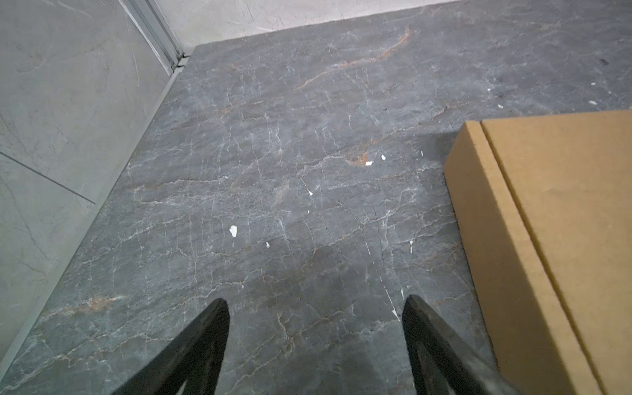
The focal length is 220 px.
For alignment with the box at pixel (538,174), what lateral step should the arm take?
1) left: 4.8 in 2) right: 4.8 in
2
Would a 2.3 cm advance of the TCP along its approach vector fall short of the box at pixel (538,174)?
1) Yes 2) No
1
